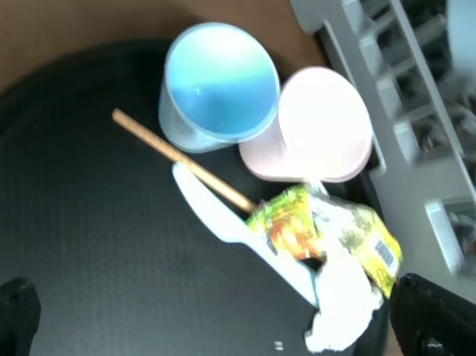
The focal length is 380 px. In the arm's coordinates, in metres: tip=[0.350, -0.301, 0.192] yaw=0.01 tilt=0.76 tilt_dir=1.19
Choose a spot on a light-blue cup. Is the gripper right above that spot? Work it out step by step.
Light-blue cup: at (219, 99)
Going straight down, the gripper lands at: (124, 266)
Offset right in the image ≈ 0.058 m
Offset up in the image ≈ 0.123 m
Image right, in the arm's axes = (cos(yaw), sin(yaw)) = (cos(0.01), sin(0.01)) = (1.000, 0.010)
Image up, in the arm's axes = (-sin(yaw), cos(yaw)) = (-0.010, 1.000)
Move = offset right × image right + offset up × image up = 0.058 × (1.000, 0.010) + 0.123 × (-0.010, 1.000) = (0.057, 0.124) m
New position = tip + move = (0.350, -0.301) + (0.057, 0.124) = (0.407, -0.177) m
Length of the move = √(0.057² + 0.124²) = 0.136 m
Lined up (within 0.02 m)? 0.136 ≥ 0.02, so no
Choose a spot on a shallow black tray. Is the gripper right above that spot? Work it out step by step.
Shallow black tray: at (50, 204)
Going straight down, the gripper lands at: (124, 266)
Offset right in the image ≈ -0.055 m
Offset up in the image ≈ 0.042 m
Image right, in the arm's axes = (cos(yaw), sin(yaw)) = (cos(0.01), sin(0.01)) = (1.000, 0.010)
Image up, in the arm's axes = (-sin(yaw), cos(yaw)) = (-0.010, 1.000)
Move = offset right × image right + offset up × image up = -0.055 × (1.000, 0.010) + 0.042 × (-0.010, 1.000) = (-0.055, 0.041) m
New position = tip + move = (0.350, -0.301) + (-0.055, 0.041) = (0.295, -0.260) m
Length of the move = √((-0.055)² + 0.041²) = 0.069 m
Lined up (within 0.02 m)? 0.069 ≥ 0.02, so no
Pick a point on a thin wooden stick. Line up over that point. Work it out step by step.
Thin wooden stick: at (122, 118)
Going straight down, the gripper lands at: (124, 266)
Offset right in the image ≈ -0.010 m
Offset up in the image ≈ 0.111 m
Image right, in the arm's axes = (cos(yaw), sin(yaw)) = (cos(0.01), sin(0.01)) = (1.000, 0.010)
Image up, in the arm's axes = (-sin(yaw), cos(yaw)) = (-0.010, 1.000)
Move = offset right × image right + offset up × image up = -0.010 × (1.000, 0.010) + 0.111 × (-0.010, 1.000) = (-0.011, 0.111) m
New position = tip + move = (0.350, -0.301) + (-0.011, 0.111) = (0.339, -0.190) m
Length of the move = √((-0.011)² + 0.111²) = 0.112 m
Lined up before moving (within 0.02 m)? 0.112 ≥ 0.02, so no
